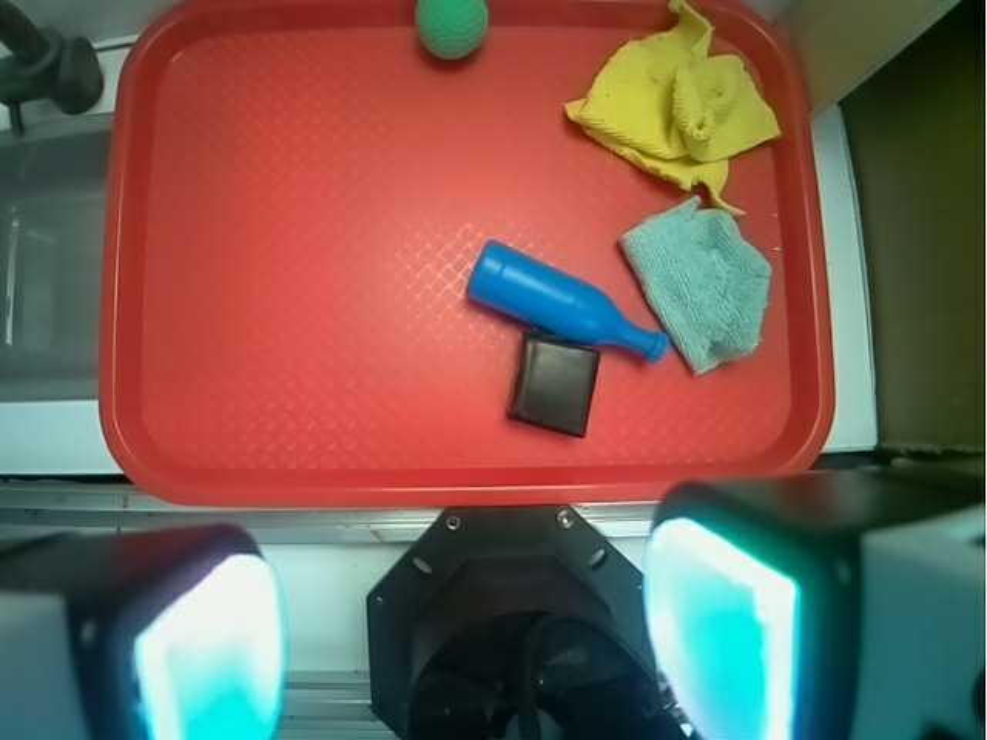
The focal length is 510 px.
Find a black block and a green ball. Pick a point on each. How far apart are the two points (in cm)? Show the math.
Black block: pixel (555, 387), depth ≈ 27.5 cm
Green ball: pixel (451, 23), depth ≈ 26.4 cm
Offset in the image plane ≈ 20.3 cm
Depth offset = 27.5 - 26.4 = 1.1 cm
Total distance = √(offset in the image plane² + depth offset²) = √(20.3² + 1.1²) = 20.3 cm
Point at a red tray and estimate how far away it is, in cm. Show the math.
Position in the image: (310, 433)
Edge pixels: (467, 62), (467, 503)
Size in the image = 503 - 62 = 441 px
Physical size ≈ 25.7 cm
Distance from the camera = focal length × physical size / size in the image = 510 × 25.7 / 441 = 29.7 cm
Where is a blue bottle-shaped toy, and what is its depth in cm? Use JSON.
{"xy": [566, 302], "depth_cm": 26.6}
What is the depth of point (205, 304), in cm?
28.7
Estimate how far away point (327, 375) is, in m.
0.286
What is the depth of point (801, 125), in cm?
29.4
